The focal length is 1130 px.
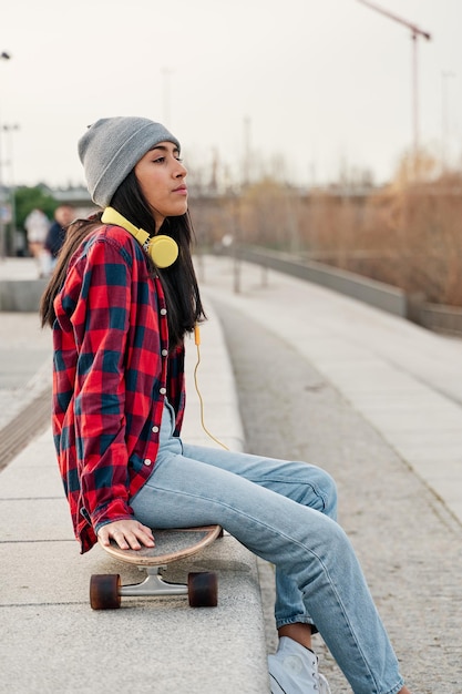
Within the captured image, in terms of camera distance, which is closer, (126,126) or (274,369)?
(126,126)

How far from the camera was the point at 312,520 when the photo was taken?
11.0ft

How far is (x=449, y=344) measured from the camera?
25172 mm

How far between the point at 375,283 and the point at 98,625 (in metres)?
36.3

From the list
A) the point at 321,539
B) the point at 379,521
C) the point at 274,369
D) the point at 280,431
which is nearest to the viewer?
the point at 321,539

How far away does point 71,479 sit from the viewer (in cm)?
347

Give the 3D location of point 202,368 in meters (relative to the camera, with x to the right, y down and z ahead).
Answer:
(-0.27, 0.20, 10.76)

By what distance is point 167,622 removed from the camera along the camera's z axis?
10.6ft

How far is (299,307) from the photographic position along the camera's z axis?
31062mm

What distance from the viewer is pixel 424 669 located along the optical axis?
448 centimetres

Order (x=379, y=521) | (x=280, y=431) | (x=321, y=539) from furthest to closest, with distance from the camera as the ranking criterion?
(x=280, y=431), (x=379, y=521), (x=321, y=539)

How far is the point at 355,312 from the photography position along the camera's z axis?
3069 cm

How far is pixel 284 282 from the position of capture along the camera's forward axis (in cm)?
4100

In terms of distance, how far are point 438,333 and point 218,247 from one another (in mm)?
26649

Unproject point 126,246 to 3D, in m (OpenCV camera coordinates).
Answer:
(-0.32, -0.31, 3.46)

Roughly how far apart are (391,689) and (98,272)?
1493 millimetres

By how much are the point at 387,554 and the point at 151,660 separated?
3348mm

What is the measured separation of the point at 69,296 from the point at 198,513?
768 mm

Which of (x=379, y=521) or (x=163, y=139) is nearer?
(x=163, y=139)

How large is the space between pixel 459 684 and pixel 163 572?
4.45 ft

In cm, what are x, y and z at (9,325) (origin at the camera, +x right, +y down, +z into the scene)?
(-348, -34, 1783)

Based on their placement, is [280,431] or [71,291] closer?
[71,291]

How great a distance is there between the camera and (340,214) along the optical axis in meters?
51.9
